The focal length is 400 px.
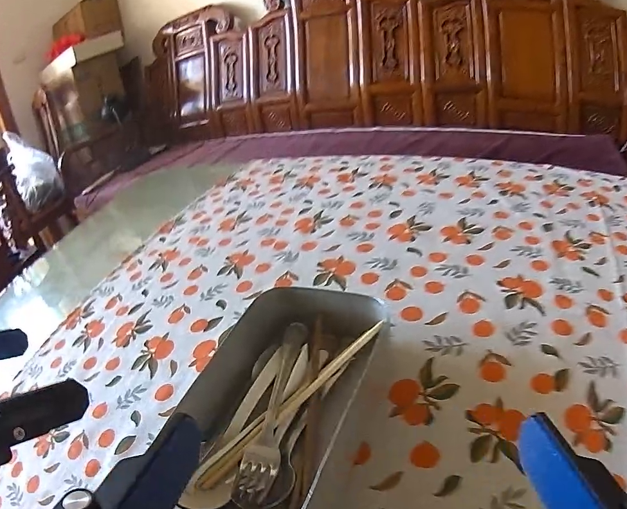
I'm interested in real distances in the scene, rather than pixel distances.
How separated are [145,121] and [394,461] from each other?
2141mm

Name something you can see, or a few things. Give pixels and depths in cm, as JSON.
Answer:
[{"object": "fork", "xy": [258, 463], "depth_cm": 24.8}]

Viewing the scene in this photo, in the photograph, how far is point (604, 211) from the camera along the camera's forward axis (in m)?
0.452

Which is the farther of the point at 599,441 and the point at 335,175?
the point at 335,175

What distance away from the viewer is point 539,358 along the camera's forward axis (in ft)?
0.936

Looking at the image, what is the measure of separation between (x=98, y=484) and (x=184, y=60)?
1874mm

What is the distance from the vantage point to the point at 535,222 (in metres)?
0.457

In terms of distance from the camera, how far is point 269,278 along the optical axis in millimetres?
470

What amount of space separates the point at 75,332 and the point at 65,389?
41.3 cm

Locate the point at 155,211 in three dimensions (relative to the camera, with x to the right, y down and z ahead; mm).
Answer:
(-329, -97, 777)

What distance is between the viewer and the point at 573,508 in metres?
0.065

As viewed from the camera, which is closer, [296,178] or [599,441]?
[599,441]

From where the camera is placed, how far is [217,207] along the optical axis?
69.5 cm

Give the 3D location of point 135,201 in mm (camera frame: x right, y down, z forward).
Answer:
(-424, -135, 873)

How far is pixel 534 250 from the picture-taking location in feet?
1.336

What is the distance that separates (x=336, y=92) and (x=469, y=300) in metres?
1.226

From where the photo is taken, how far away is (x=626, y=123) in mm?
898

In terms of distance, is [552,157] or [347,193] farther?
[552,157]
